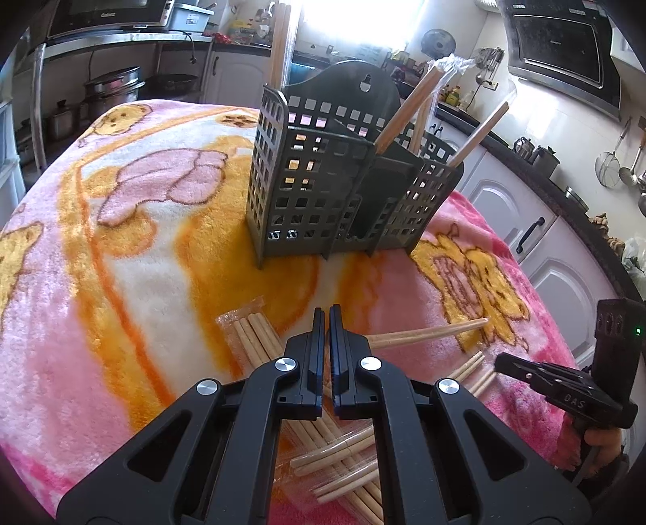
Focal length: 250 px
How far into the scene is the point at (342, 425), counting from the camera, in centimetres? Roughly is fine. 12 centimetres
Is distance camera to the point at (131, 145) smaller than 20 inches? Yes
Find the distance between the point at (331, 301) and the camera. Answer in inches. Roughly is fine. 7 inches
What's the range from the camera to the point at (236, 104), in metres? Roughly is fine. 1.24 metres
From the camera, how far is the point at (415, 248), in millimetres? 274 millimetres
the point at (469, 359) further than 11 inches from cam No
